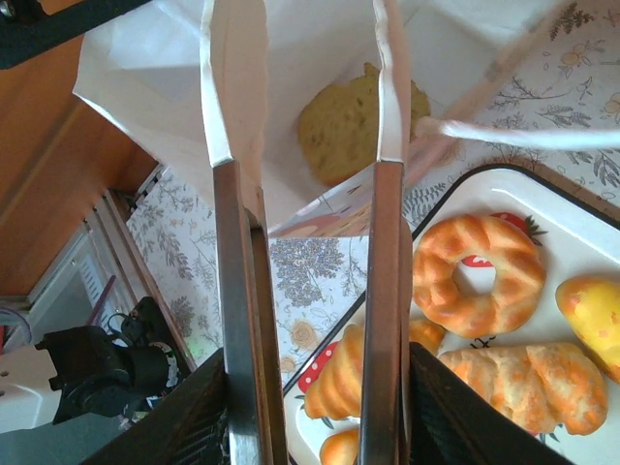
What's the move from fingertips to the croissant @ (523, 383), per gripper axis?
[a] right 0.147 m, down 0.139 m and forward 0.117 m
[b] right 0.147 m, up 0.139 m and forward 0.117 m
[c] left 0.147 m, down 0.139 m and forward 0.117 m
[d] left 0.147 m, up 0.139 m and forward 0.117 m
[a]
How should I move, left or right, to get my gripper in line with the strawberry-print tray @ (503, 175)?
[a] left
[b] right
[b]
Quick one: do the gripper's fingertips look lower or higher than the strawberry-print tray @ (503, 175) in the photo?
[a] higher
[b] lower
[b]
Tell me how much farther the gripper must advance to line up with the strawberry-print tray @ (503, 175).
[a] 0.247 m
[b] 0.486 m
[a]
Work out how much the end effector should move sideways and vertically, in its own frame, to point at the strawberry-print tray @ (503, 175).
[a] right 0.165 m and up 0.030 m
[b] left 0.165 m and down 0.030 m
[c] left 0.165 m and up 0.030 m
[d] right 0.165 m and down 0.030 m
[d]
